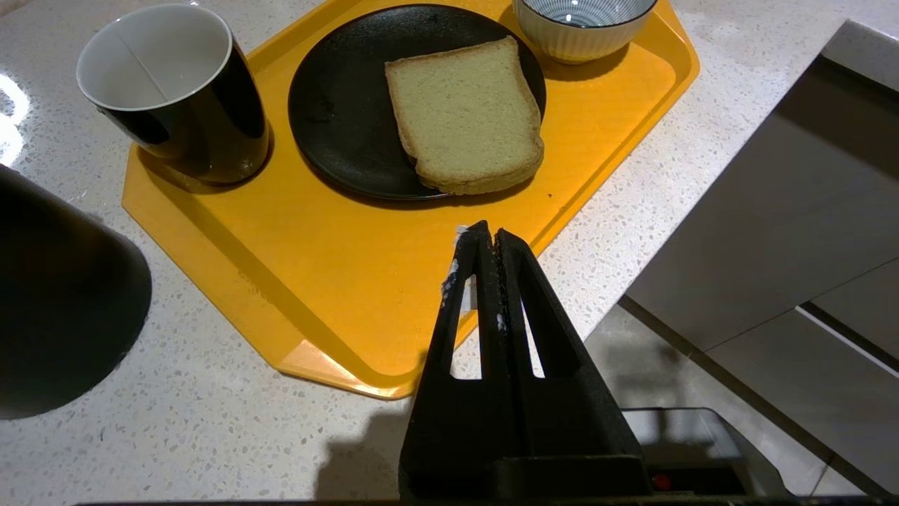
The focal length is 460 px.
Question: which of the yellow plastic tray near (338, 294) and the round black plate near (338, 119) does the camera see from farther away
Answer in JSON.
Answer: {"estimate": "round black plate"}

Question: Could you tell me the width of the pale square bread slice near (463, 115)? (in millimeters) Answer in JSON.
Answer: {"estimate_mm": 103}

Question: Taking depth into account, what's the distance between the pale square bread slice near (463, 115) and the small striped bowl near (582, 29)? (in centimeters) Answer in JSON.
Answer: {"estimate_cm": 10.5}

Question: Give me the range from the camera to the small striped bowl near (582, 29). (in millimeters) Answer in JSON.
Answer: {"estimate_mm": 332}

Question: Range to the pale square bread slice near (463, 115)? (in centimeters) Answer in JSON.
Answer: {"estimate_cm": 34.2}

